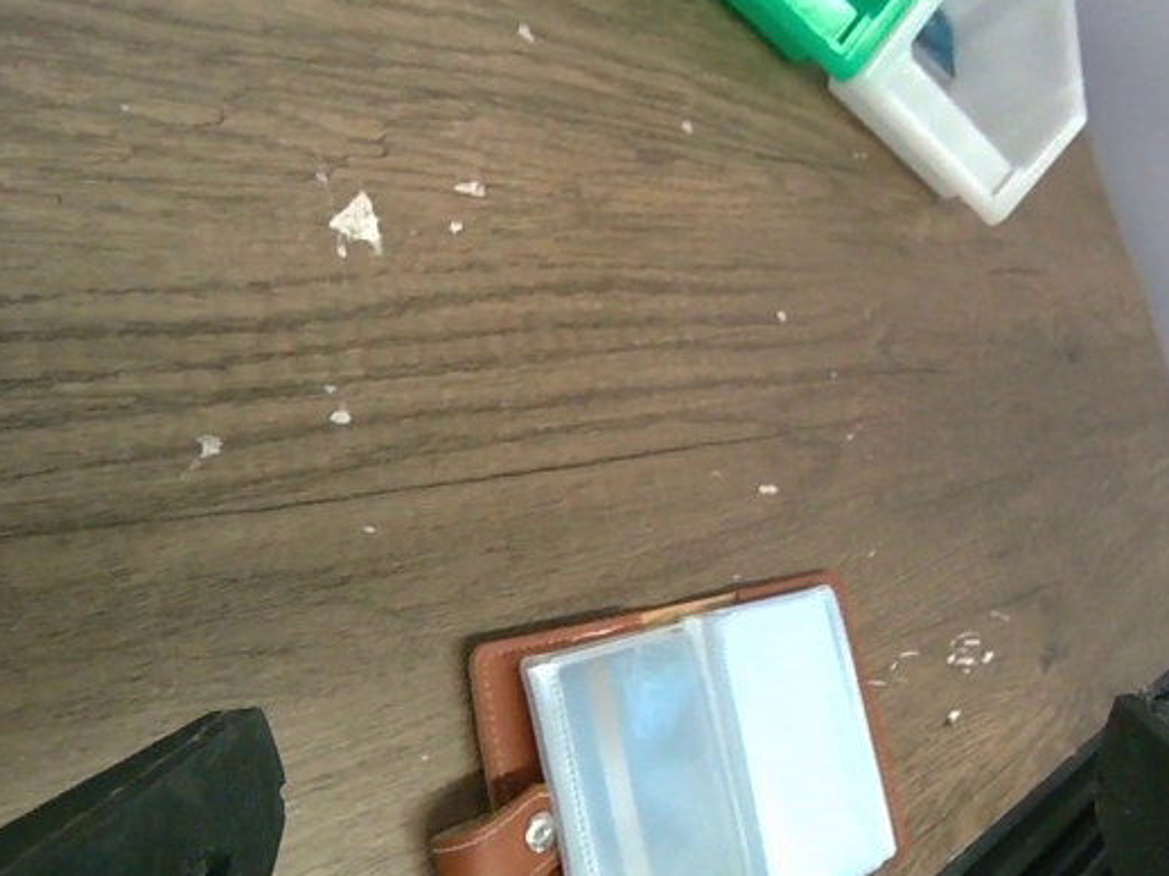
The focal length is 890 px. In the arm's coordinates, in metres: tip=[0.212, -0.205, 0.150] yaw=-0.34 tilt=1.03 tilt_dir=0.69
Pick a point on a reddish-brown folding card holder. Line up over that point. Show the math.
Reddish-brown folding card holder: pixel (497, 863)
Going straight down, the gripper lands at: (273, 784)
Offset right in the picture: about 0.050 m
Offset up in the picture: about -0.017 m
Picture right, in the arm's axes = (cos(yaw), sin(yaw)) = (cos(-0.34), sin(-0.34)) = (0.943, -0.333)
Picture up, in the arm's axes = (-sin(yaw), cos(yaw)) = (0.333, 0.943)
Move = offset right * picture right + offset up * picture up = 0.050 * (0.943, -0.333) + (-0.017) * (0.333, 0.943) = (0.041, -0.033) m
New position = tip + move = (0.212, -0.205) + (0.041, -0.033) = (0.253, -0.238) m
Length of the move = sqrt(0.041^2 + (-0.033)^2) = 0.053 m
Lined up before moving (within 0.02 m)? 0.053 >= 0.02, so no
